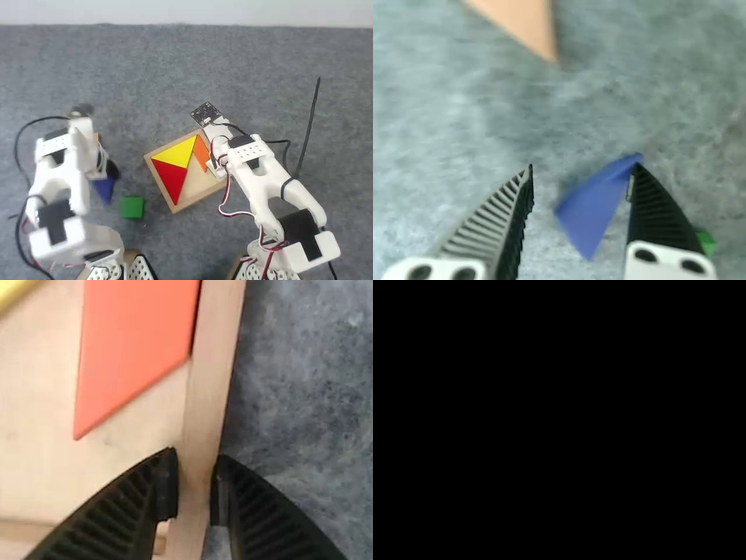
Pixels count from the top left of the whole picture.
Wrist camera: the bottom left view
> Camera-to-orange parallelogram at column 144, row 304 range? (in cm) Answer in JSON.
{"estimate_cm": 10.4}
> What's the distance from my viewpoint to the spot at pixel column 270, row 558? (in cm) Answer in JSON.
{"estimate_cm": 8.5}
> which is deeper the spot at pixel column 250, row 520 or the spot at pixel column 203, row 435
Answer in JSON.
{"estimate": "spot at pixel column 203, row 435"}
